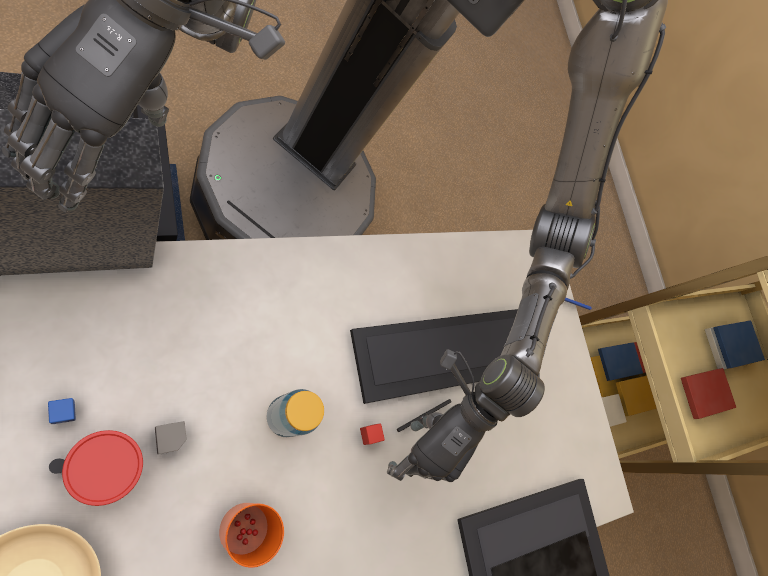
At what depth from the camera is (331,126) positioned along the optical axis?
60.34 inches

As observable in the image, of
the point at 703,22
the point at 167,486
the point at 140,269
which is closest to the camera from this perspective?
the point at 167,486

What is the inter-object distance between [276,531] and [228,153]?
1.151 metres

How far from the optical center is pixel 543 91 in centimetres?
276.2

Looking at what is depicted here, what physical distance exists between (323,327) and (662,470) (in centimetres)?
108.9

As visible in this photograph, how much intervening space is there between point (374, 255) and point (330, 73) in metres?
0.547

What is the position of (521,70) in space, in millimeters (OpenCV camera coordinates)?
(706, -1117, 2735)

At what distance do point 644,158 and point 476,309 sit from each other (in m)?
1.906

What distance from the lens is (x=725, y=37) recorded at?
2265 mm

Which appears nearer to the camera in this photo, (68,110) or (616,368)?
(68,110)

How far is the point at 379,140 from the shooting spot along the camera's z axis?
2.218m

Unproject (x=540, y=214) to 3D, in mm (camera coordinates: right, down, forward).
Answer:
(283, -133, 962)

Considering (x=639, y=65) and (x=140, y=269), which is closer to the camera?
(x=639, y=65)

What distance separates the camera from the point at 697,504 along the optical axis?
7.858 ft

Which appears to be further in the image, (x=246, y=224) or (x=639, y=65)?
(x=246, y=224)

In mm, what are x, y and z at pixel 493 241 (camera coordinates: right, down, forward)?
(270, -115, 1314)

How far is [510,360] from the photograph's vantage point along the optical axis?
0.802 metres

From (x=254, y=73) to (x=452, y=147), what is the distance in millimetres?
892

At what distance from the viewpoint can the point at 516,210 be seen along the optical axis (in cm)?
243.8

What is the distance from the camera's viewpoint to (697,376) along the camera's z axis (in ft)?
5.093

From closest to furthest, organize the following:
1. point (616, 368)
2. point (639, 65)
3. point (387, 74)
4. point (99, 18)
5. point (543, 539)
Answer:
point (99, 18)
point (639, 65)
point (543, 539)
point (387, 74)
point (616, 368)

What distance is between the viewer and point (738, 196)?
226.6cm

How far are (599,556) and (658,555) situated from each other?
1.358 m
